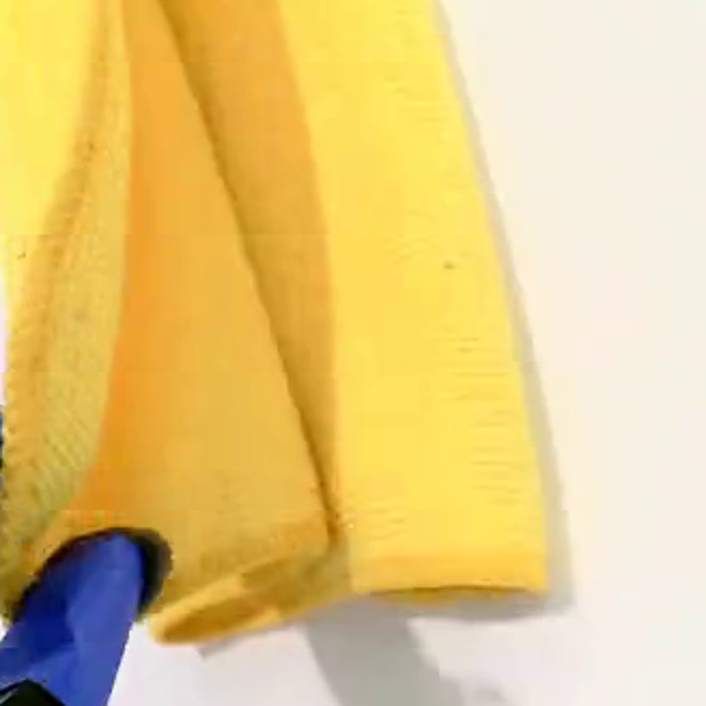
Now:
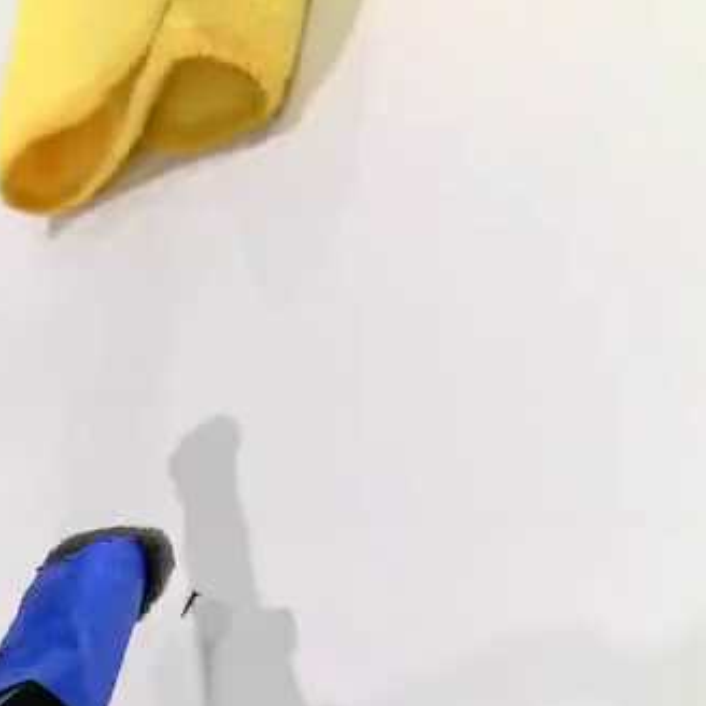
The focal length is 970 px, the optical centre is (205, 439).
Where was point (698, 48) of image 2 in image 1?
out of view
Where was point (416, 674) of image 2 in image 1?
out of view
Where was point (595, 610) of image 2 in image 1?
out of view
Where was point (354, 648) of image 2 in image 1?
out of view
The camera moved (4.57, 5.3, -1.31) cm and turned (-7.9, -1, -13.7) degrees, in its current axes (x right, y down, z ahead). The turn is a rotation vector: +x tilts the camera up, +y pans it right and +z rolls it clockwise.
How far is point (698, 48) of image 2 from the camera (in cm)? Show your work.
Match in image 1: out of view, so can't triangulate
Depth by eye ≈ 13.5 cm
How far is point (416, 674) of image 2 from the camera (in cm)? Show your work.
Match in image 1: out of view, so can't triangulate
Depth by eye ≈ 15.2 cm
